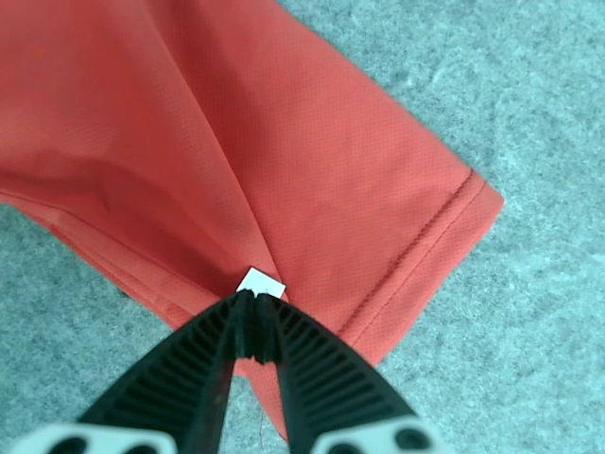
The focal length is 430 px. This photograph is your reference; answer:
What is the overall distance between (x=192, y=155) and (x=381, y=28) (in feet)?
0.323

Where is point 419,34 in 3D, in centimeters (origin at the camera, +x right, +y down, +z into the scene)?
(4.8, -8.4, 18.6)

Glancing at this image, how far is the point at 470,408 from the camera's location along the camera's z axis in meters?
0.190

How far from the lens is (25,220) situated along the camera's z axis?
17.2 cm

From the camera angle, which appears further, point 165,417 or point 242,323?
point 242,323

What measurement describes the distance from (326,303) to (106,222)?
0.091 m

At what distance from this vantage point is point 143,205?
159 mm

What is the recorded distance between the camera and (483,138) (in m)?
0.189

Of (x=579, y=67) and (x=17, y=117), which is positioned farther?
(x=579, y=67)

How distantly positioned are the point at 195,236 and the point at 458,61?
5.34 inches

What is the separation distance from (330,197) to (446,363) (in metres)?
0.090

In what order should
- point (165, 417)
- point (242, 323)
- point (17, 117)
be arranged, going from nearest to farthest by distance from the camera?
point (165, 417), point (242, 323), point (17, 117)

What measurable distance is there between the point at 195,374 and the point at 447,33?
173 mm

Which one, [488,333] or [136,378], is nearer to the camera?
[136,378]

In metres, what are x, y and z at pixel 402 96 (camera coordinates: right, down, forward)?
(0.041, -0.057, 0.185)

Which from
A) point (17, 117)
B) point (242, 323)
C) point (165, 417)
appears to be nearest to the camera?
point (165, 417)

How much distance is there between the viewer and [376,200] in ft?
0.601

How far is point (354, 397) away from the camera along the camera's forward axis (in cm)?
8.6

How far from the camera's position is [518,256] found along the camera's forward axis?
0.190 m

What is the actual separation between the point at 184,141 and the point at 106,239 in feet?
0.149

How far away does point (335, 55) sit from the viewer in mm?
181

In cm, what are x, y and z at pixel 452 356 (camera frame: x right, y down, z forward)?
(6.3, 5.7, 18.9)

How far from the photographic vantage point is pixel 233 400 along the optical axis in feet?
0.590
